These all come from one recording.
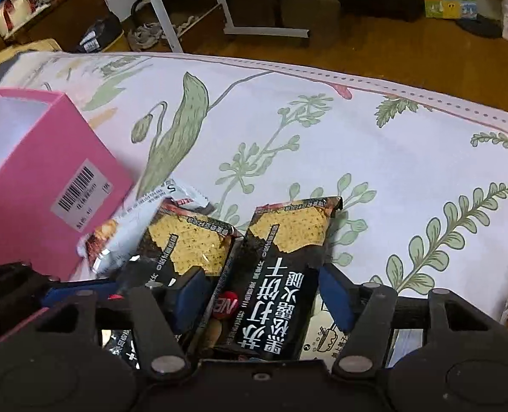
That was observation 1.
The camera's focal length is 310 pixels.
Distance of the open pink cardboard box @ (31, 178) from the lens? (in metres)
0.187
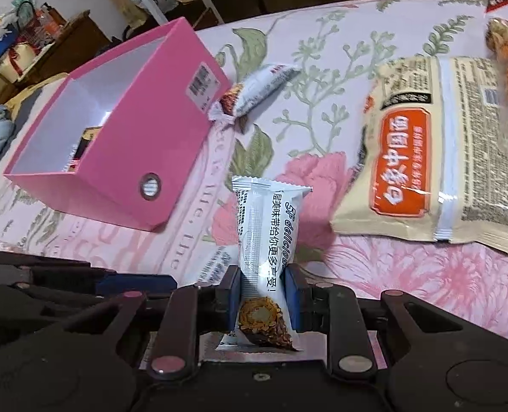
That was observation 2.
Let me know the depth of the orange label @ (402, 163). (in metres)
0.183
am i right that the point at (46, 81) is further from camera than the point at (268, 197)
Yes
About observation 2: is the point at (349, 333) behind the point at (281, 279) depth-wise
No
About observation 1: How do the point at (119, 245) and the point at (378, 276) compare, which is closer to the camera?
point at (378, 276)
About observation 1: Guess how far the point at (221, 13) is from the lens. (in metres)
1.166
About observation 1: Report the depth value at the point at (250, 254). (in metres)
0.160
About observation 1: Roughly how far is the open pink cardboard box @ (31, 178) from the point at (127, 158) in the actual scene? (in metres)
0.118
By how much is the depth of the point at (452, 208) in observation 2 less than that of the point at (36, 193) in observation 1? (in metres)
0.033
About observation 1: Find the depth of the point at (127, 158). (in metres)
0.296
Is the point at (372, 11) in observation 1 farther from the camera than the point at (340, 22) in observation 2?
Yes
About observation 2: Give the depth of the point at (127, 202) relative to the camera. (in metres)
0.264
